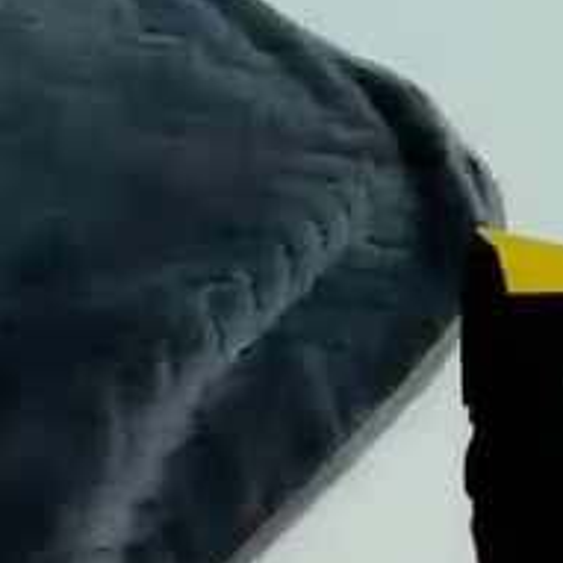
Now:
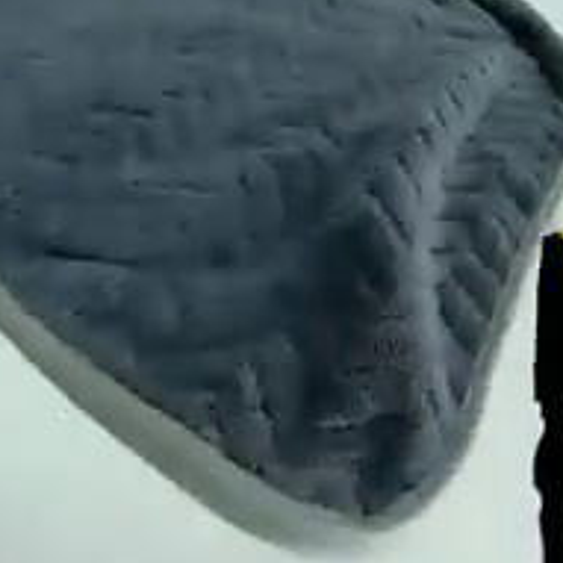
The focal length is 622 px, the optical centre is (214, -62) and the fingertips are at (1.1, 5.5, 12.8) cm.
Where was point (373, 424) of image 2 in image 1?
out of view
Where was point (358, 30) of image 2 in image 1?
[181, 132]
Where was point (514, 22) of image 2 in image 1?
[410, 133]
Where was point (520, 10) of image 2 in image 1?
[422, 116]
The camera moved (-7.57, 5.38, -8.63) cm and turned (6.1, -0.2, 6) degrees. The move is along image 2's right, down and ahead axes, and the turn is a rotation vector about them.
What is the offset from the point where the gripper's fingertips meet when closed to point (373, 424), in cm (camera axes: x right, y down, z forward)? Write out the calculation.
Same point in image 1: out of view, so can't triangulate
Depth ≈ 12.1 cm
Right of the camera ≈ 4.1 cm
Down from the camera ≈ 12.6 cm
From the fingertips = (right, down, depth) - fingertips = (4.1, 12.6, 12.1) - (1.1, 5.5, 12.8) = (3.0, 7.1, -0.7) cm
If I closed now, would that point be between the fingertips? no
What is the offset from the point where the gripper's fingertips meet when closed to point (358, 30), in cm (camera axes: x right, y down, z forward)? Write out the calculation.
Same point in image 1: (181, 132)
Lens distortion: small
With the camera's turn undone = (181, 132) rotated by (-6.1, 0.2, -6) degrees = (207, 210)
Parallax in y = 210 - 30 = 180 px
Pixels from centre = 210 - (-62) = 272 px
Depth = (focal length · move down - pixels from centre · move ahead) / parallax = (622 · 5.38 - 272 · (-8.63)) / 180 = (3346.36 - (-2347.36)) / 180 = 5693.72 / 180 = 31.6 cm
Right of the camera ≈ 7.5 cm
Down from the camera ≈ 4.8 cm
From the fingertips = (right, down, depth) - fingertips = (7.5, 4.8, 31.6) - (1.1, 5.5, 12.8) = (6.4, -0.7, 18.8) cm
If I closed now, would that point be between the fingertips? no
